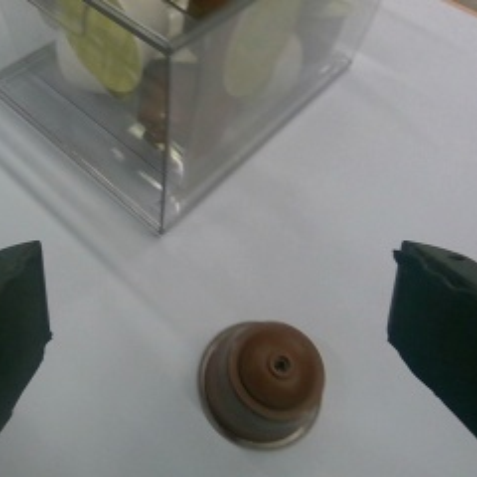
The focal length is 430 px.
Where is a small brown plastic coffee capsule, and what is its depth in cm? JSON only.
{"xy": [261, 372], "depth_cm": 15.7}
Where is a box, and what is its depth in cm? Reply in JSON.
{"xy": [173, 70], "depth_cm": 13.1}
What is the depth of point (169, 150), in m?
0.167
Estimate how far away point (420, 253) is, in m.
0.086
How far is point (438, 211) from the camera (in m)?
0.238
